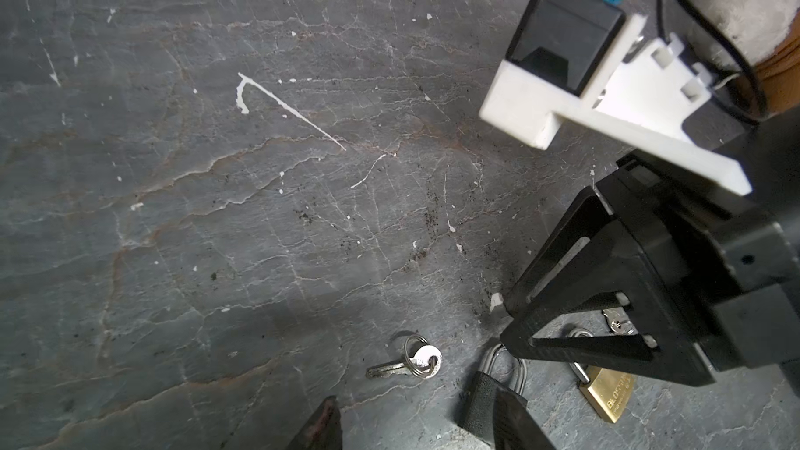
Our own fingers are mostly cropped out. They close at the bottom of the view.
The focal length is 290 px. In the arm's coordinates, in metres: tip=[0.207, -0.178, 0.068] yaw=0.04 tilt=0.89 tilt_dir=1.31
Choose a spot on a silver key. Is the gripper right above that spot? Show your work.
Silver key: at (403, 364)
Going straight down, the gripper lands at: (376, 403)
Gap right in the picture ≈ 0.014 m
Gap up in the picture ≈ 0.016 m
Picture right, in the arm's axes = (cos(yaw), sin(yaw)) = (cos(0.04), sin(0.04)) = (0.999, 0.040)
Picture up, in the arm's axes = (-sin(yaw), cos(yaw)) = (-0.040, 0.999)
Move = gap right · picture right + gap up · picture up = 0.014 · (0.999, 0.040) + 0.016 · (-0.040, 0.999) = (0.013, 0.017) m
New position = tip + move = (0.207, -0.178) + (0.013, 0.017) = (0.220, -0.161) m
Distance to move = √(0.013² + 0.017²) = 0.021 m
Lined up (within 0.02 m)? 0.021 ≥ 0.02, so no
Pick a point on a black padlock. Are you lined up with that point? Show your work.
Black padlock: at (482, 405)
Going straight down, the gripper lands at: (376, 403)
Gap right in the picture ≈ 0.054 m
Gap up in the picture ≈ -0.003 m
Picture right, in the arm's axes = (cos(yaw), sin(yaw)) = (cos(0.04), sin(0.04)) = (0.999, 0.040)
Picture up, in the arm's axes = (-sin(yaw), cos(yaw)) = (-0.040, 0.999)
Move = gap right · picture right + gap up · picture up = 0.054 · (0.999, 0.040) + (-0.003) · (-0.040, 0.999) = (0.054, -0.001) m
New position = tip + move = (0.207, -0.178) + (0.054, -0.001) = (0.261, -0.179) m
Distance to move = √(0.054² + (-0.001)²) = 0.054 m
Lined up (within 0.02 m)? 0.054 ≥ 0.02, so no
